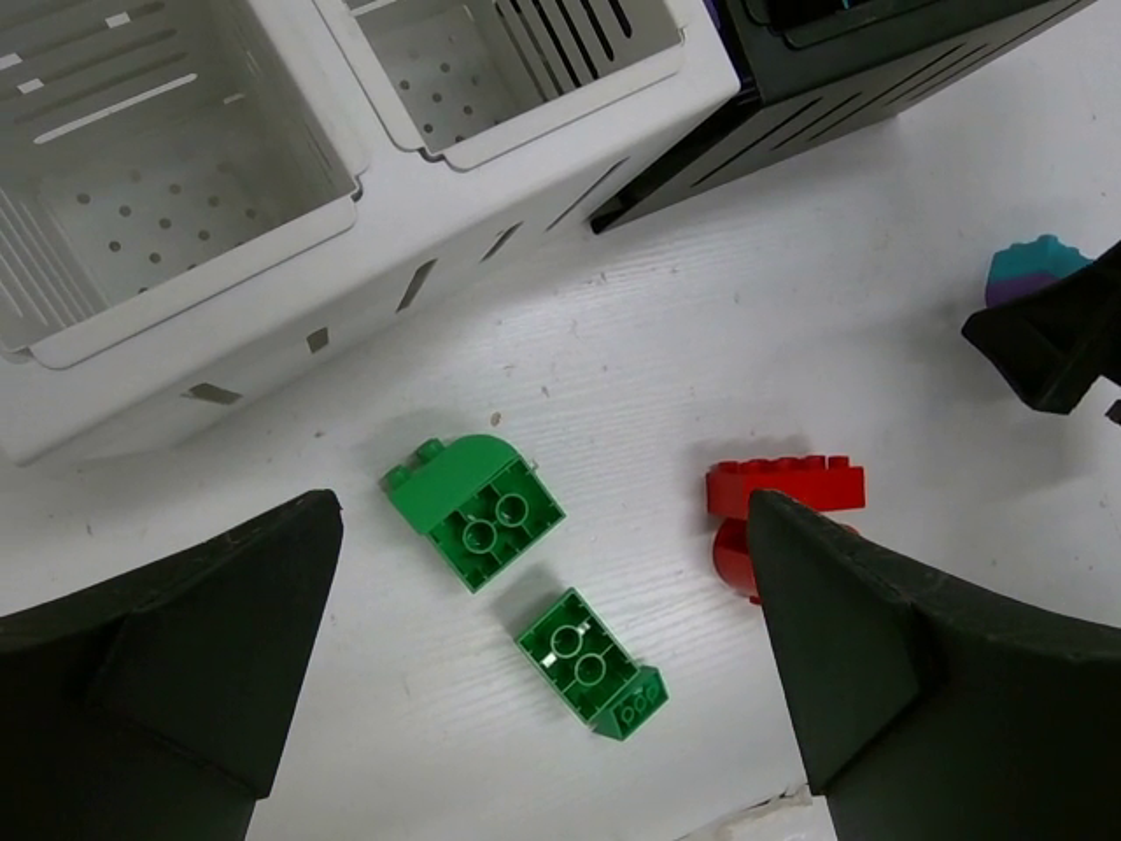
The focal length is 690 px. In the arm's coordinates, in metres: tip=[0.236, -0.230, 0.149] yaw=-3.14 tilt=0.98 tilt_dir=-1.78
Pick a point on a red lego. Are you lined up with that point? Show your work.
Red lego: at (824, 482)
Going straight down, the gripper lands at: (460, 491)
Offset right in the image ≈ 0.160 m
Offset up in the image ≈ 0.003 m
Image right, in the arm's axes = (cos(yaw), sin(yaw)) = (cos(-3.14), sin(-3.14)) = (-1.000, -0.002)
Image up, in the arm's axes = (-sin(yaw), cos(yaw)) = (0.002, -1.000)
Move = offset right * image right + offset up * image up = 0.160 * (-1.000, -0.002) + 0.003 * (0.002, -1.000) = (-0.160, -0.003) m
New position = tip + move = (0.236, -0.230) + (-0.160, -0.003) = (0.076, -0.233) m
Distance to move = sqrt((-0.160)^2 + (-0.003)^2) = 0.160 m
Lined up (within 0.02 m)? 0.160 >= 0.02, so no
